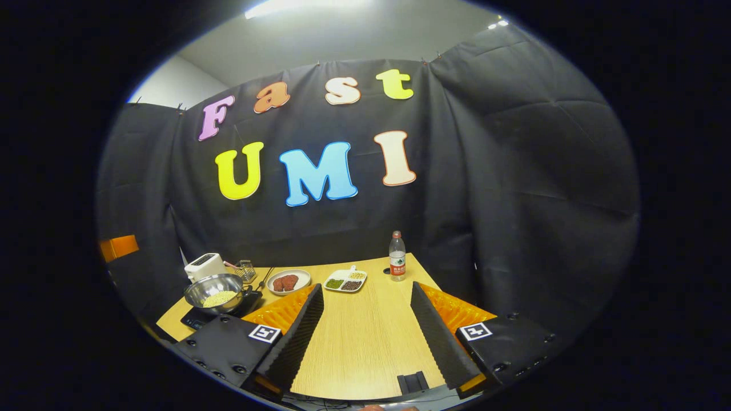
Which is nearer to us in this shot, the spot at pixel (279, 290) or the spot at pixel (465, 210)? -> Between the spot at pixel (279, 290) and the spot at pixel (465, 210), the one that comes first in depth is the spot at pixel (279, 290).
Between the spot at pixel (362, 105) and the spot at pixel (424, 127), what's the distance? Round it. -> The real-world distance between the spot at pixel (362, 105) and the spot at pixel (424, 127) is approximately 35 cm.
Work out how far the spot at pixel (375, 131) is from the camera's viewpoint. Round it. -> The z-distance from the camera to the spot at pixel (375, 131) is 83 cm.
